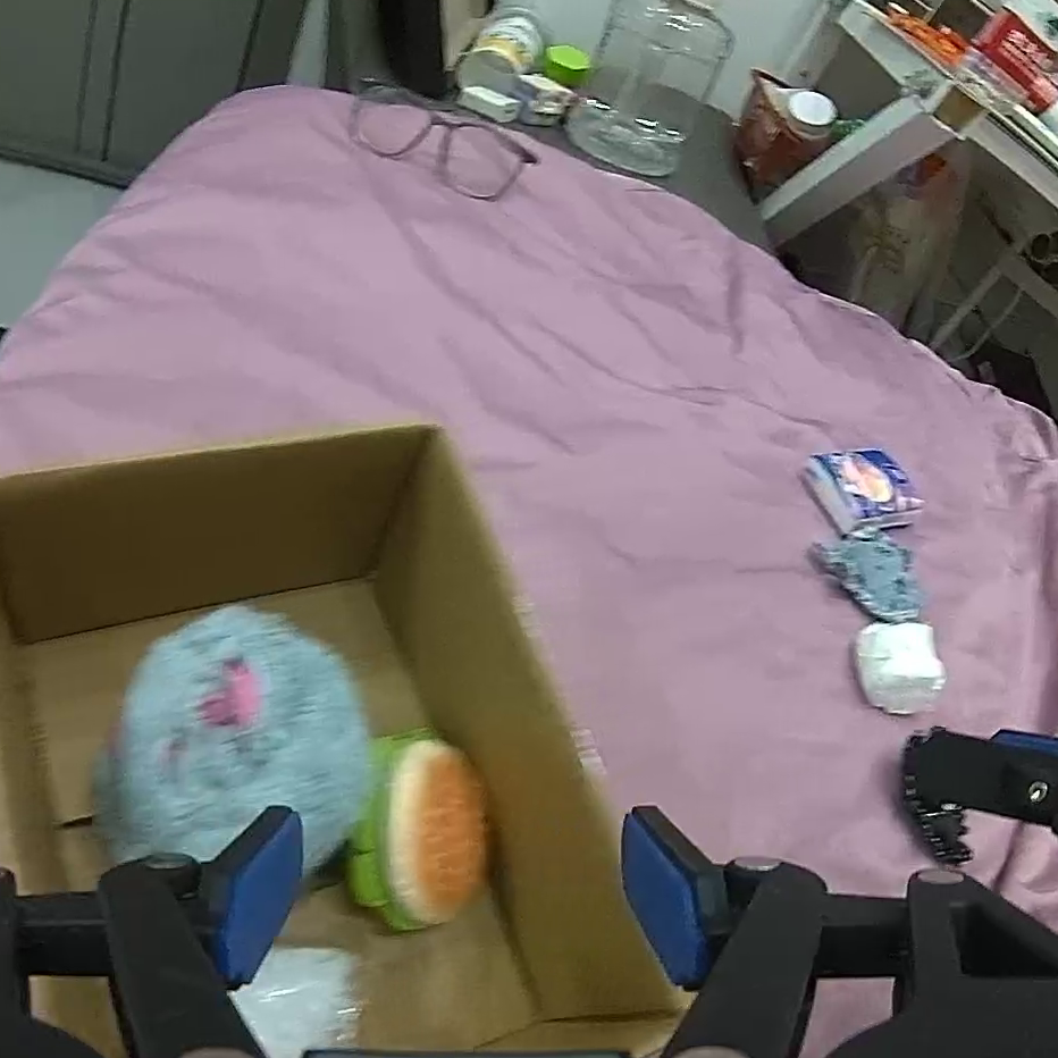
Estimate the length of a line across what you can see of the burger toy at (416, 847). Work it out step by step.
Physical span: about 6.4 cm
Opposite edges: (413, 931), (421, 732)
Span in the image = sqrt((421 - 413)^2 + (931 - 732)^2) = 199 px
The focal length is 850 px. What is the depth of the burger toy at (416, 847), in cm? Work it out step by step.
Distance = focal length * physical span / span in the image = 850 * 6.4 / 199 = 27.3 cm
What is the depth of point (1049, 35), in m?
0.438
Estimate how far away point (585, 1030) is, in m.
0.244
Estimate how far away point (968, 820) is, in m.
0.372
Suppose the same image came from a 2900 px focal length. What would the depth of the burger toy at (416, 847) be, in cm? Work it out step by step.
Distance = focal length * physical span / span in the image = 2900 * 6.4 / 199 = 93.3 cm
